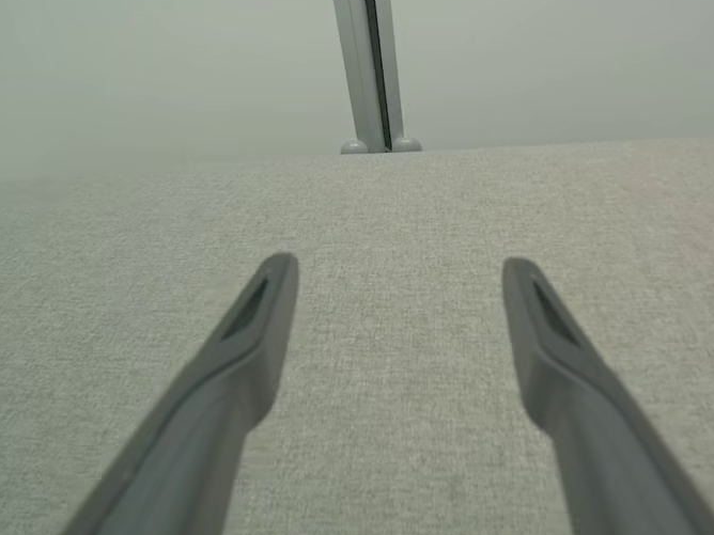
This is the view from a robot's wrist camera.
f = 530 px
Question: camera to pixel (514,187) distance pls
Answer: 32.5 cm

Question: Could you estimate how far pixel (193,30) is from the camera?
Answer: 63.6 cm

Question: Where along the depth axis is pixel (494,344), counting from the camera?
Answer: 21.8 cm

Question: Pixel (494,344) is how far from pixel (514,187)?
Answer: 14.3 cm

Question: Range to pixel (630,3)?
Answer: 53.2 cm

